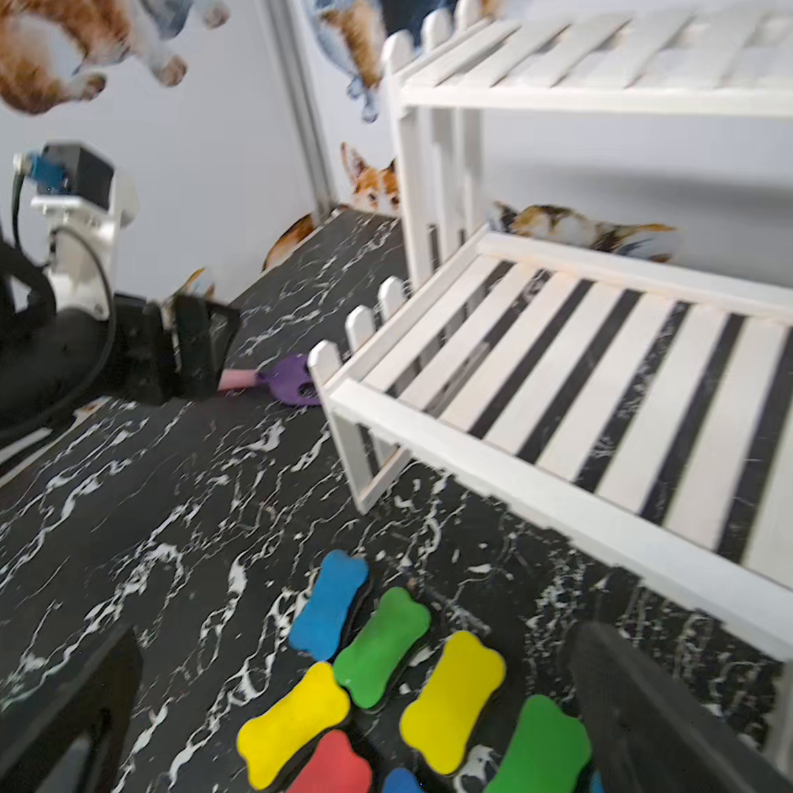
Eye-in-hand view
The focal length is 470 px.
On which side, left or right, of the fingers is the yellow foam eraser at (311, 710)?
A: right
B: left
B

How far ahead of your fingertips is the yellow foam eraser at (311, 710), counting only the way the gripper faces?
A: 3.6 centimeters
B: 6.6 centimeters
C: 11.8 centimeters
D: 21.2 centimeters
C

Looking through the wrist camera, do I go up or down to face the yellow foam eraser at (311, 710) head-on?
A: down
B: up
A

